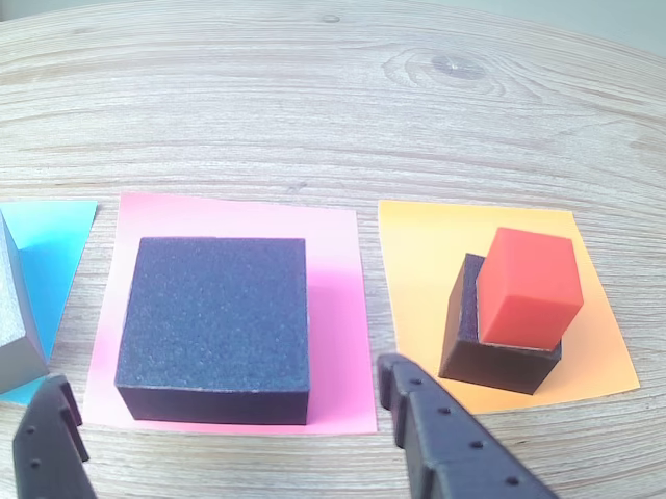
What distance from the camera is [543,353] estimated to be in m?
0.20

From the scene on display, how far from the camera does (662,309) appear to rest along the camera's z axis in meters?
0.26

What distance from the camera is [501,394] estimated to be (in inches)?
8.78

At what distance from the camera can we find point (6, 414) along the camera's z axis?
201mm
